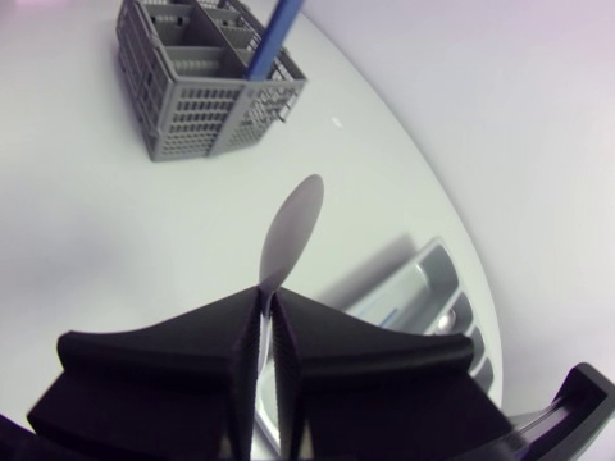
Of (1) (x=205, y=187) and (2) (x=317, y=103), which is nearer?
(1) (x=205, y=187)

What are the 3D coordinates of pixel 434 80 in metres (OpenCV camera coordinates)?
(0.316, -0.350, 0.582)

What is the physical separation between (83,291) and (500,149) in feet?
2.464

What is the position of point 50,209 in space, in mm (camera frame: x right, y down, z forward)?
(-229, -16, 186)

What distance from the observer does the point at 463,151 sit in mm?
604

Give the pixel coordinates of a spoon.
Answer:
(292,229)

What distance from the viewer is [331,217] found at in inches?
15.09

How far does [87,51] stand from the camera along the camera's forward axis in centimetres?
26.2

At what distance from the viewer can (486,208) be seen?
1.986 ft

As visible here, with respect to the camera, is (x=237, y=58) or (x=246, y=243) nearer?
(x=237, y=58)

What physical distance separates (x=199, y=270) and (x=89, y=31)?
16.35 inches

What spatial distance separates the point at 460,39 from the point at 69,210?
0.767 metres

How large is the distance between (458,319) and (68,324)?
50.0 centimetres

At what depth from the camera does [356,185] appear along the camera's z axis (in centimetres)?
44.7

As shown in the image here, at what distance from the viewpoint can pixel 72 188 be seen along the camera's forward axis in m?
0.206

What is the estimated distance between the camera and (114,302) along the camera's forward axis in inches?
7.79

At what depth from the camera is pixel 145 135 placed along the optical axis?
0.260m

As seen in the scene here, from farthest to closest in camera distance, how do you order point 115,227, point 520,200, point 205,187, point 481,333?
point 520,200 → point 481,333 → point 205,187 → point 115,227
